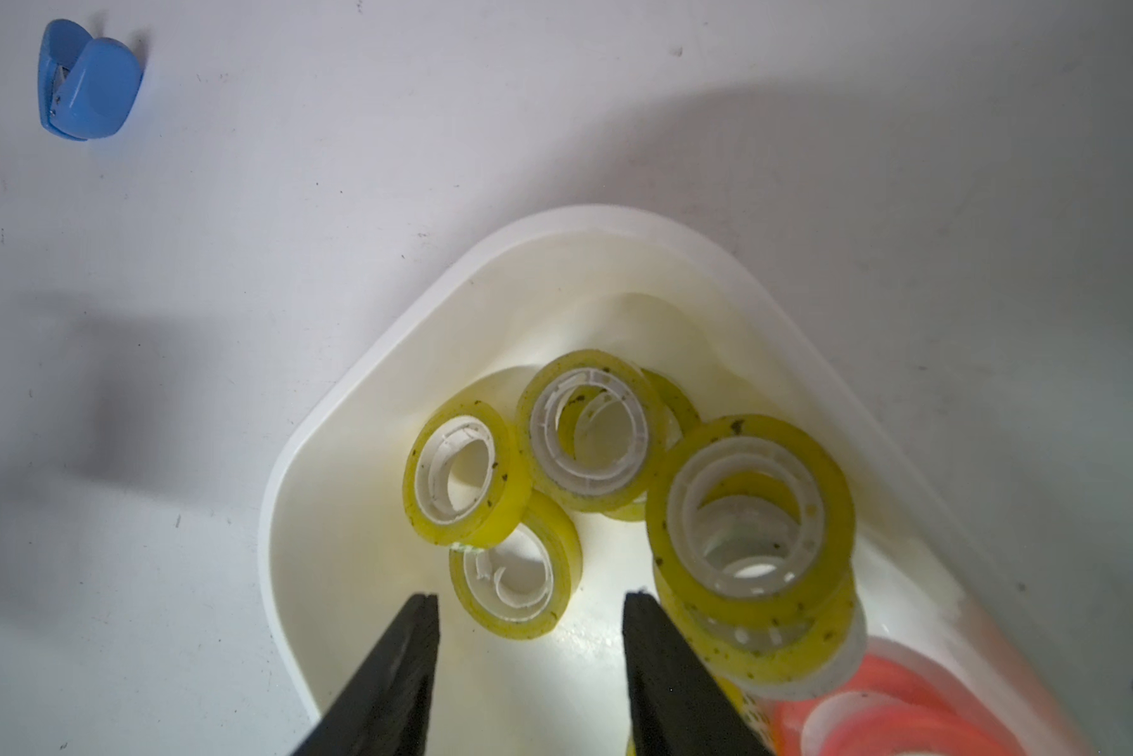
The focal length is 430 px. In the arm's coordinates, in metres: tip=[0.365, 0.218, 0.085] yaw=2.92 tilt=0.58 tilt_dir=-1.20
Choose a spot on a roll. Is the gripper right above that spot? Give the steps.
Roll: at (594, 490)
Spot straight below the gripper: (593, 514)
Error right in the picture: about 0.006 m
Error up in the picture: about 0.017 m
Picture right, in the arm's axes = (cos(yaw), sin(yaw)) = (cos(2.92), sin(2.92)) = (-0.976, 0.220)
Picture up, in the arm's axes = (-sin(yaw), cos(yaw)) = (-0.220, -0.976)
Move = error right * picture right + error up * picture up = 0.006 * (-0.976, 0.220) + 0.017 * (-0.220, -0.976) = (-0.010, -0.015) m
Target = tip + move = (0.365, 0.218) + (-0.010, -0.015) = (0.355, 0.203) m
Length of the move = sqrt((-0.010)^2 + (-0.015)^2) = 0.018 m
Lined up (within 0.02 m)? 0.018 < 0.02, so yes
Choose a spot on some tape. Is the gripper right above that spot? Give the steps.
Tape: at (463, 424)
Spot straight below the gripper: (593, 514)
Error right in the picture: about -0.048 m
Error up in the picture: about 0.031 m
Picture right, in the arm's axes = (cos(yaw), sin(yaw)) = (cos(2.92), sin(2.92)) = (-0.976, 0.220)
Picture up, in the arm's axes = (-sin(yaw), cos(yaw)) = (-0.220, -0.976)
Move = error right * picture right + error up * picture up = -0.048 * (-0.976, 0.220) + 0.031 * (-0.220, -0.976) = (0.040, -0.041) m
Target = tip + move = (0.365, 0.218) + (0.040, -0.041) = (0.405, 0.177) m
Length of the move = sqrt(0.040^2 + (-0.041)^2) = 0.057 m
Lined up (within 0.02 m)? 0.057 >= 0.02, so no
